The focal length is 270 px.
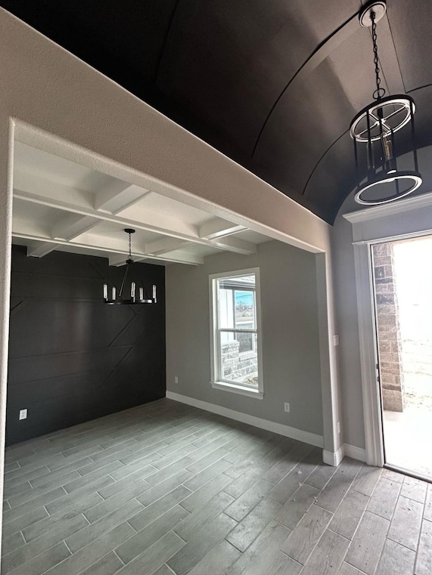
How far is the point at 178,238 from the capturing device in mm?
3270

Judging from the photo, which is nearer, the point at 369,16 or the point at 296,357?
the point at 369,16

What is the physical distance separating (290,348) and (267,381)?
0.60 m

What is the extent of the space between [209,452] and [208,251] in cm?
282

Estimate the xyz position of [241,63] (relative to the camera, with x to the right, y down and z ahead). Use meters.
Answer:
(0.13, -1.14, 1.40)

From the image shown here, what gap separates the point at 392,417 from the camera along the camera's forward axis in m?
3.91

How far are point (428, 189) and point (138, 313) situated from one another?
14.3ft

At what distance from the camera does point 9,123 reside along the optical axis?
86 cm

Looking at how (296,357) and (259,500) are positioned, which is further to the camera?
(296,357)

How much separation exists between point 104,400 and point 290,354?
3071 millimetres

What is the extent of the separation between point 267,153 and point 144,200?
119cm

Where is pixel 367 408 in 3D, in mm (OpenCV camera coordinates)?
(1553, 1250, 2733)

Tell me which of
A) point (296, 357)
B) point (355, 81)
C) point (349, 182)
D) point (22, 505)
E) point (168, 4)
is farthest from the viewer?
point (296, 357)

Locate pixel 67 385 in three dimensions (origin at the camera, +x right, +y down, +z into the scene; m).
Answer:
(-2.24, 1.49, 3.93)

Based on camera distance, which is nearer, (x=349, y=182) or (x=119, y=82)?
(x=119, y=82)

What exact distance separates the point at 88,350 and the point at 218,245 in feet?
8.88

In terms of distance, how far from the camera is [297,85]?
1637mm

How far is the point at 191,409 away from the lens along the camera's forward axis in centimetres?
445

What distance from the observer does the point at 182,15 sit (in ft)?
3.75

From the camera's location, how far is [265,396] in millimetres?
3667

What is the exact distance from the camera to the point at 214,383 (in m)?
4.30

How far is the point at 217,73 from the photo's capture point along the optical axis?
54.8 inches

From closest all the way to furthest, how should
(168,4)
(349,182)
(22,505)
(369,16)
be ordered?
(168,4)
(369,16)
(22,505)
(349,182)
